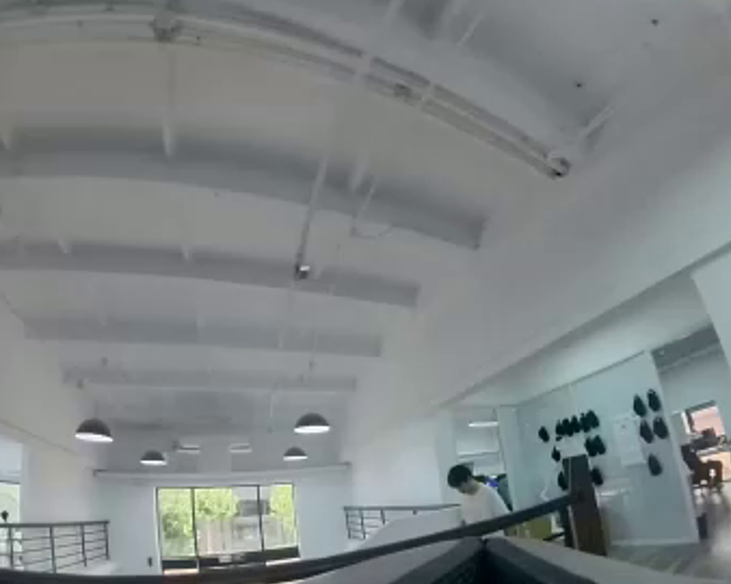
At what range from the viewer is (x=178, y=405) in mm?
6396

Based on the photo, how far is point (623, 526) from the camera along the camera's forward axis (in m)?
2.450

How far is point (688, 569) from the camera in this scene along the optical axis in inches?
46.17

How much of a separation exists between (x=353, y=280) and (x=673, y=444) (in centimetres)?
438.4

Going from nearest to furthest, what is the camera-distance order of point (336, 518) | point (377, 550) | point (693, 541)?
1. point (377, 550)
2. point (693, 541)
3. point (336, 518)

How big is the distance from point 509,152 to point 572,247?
84.8cm

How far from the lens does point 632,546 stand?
2202mm

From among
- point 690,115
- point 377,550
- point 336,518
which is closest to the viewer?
point 377,550

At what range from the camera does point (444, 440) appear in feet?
13.438

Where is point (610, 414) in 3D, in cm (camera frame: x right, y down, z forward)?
(302.5, 144.0, 311.3)

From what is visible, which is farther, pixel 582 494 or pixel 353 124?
pixel 353 124

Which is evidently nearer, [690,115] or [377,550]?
[377,550]

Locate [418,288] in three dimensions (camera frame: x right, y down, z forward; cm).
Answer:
(70.7, -5.8, 454.3)

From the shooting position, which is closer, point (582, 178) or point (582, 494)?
point (582, 494)

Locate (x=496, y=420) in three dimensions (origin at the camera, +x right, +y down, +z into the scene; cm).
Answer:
(204.0, 204.5, 468.3)

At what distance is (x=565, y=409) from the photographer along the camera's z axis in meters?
3.803

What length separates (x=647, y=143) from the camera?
165.9 centimetres

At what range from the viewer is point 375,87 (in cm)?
199.1

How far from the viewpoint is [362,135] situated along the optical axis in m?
2.594

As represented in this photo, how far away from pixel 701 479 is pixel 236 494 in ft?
29.868

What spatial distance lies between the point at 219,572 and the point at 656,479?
4.175 meters

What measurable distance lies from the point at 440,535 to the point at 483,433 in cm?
411.6

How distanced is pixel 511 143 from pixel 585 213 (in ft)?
2.440
